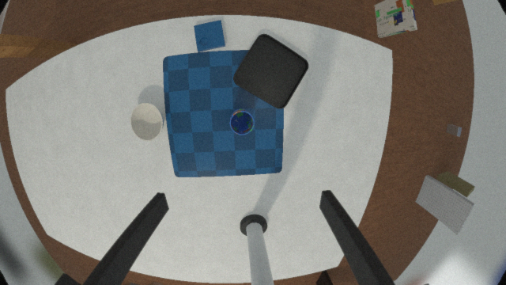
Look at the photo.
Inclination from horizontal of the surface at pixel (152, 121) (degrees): 0°
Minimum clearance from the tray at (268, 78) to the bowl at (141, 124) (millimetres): 192 millimetres
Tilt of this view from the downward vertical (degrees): 18°
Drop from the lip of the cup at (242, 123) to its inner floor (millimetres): 64 millimetres
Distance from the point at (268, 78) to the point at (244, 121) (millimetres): 123 millimetres
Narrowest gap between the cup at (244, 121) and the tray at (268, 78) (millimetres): 42 millimetres
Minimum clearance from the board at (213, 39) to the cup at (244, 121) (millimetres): 161 millimetres
